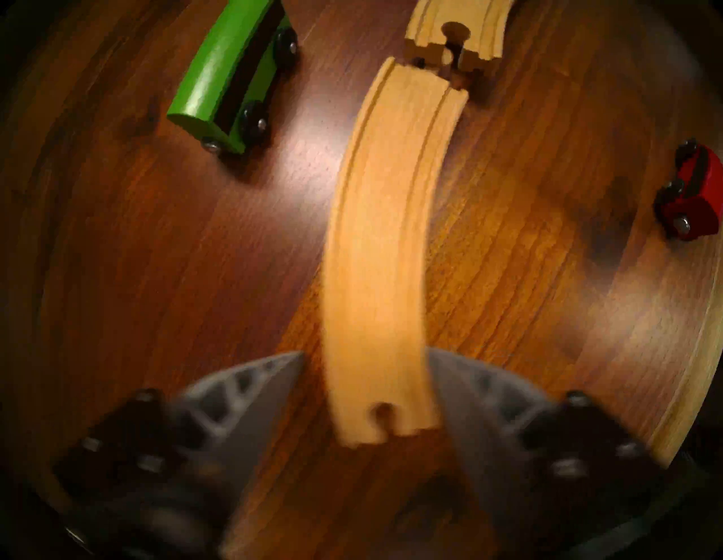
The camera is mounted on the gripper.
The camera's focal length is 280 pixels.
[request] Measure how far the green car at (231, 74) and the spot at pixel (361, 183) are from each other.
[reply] The vector from the green car at (231, 74) to the spot at pixel (361, 183) has a length of 6.6 centimetres.
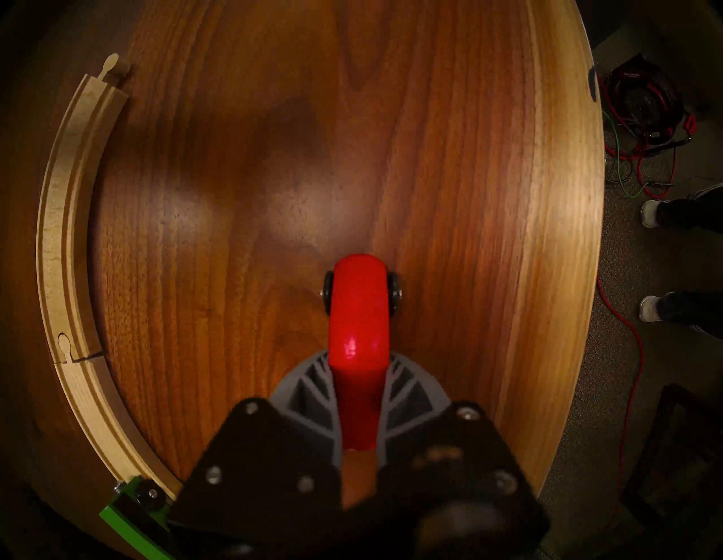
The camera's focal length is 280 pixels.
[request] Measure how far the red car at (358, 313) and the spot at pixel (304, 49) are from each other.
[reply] The vector from the red car at (358, 313) to the spot at pixel (304, 49) has a length of 12.5 centimetres.
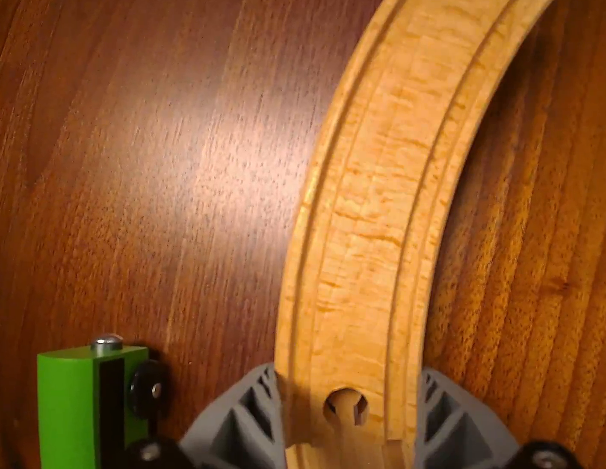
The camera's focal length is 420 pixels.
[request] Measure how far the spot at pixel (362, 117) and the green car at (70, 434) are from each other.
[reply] The vector from the spot at pixel (362, 117) to the green car at (70, 434) has a length of 12.2 centimetres.
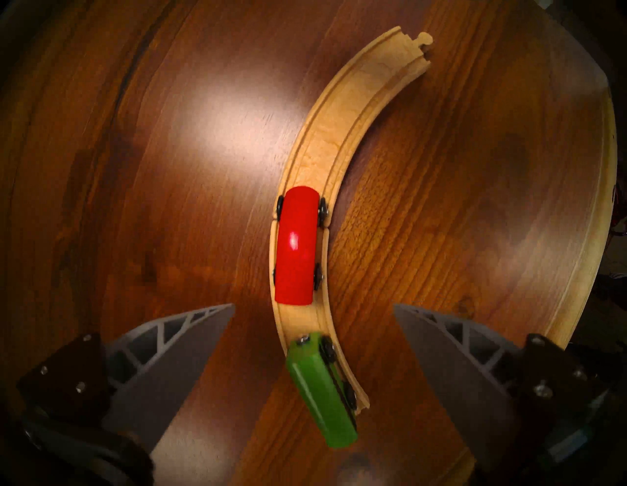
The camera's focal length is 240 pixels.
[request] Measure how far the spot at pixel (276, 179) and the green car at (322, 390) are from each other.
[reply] The vector from the spot at pixel (276, 179) to the green car at (322, 390) has a length of 14.2 centimetres.
